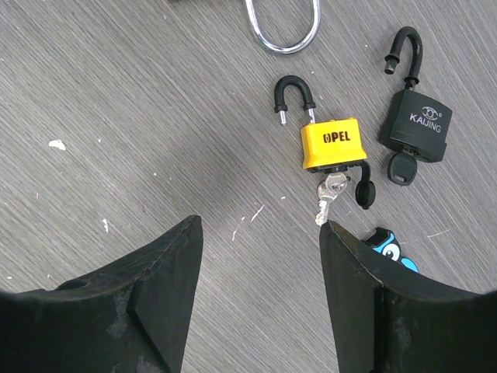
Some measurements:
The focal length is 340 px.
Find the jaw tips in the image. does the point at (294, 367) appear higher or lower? lower
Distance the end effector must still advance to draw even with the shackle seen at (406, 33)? about 197 mm
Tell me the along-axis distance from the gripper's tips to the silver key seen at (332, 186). about 96 mm
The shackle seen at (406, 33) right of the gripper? yes
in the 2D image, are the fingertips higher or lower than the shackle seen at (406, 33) lower
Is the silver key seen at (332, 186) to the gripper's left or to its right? right
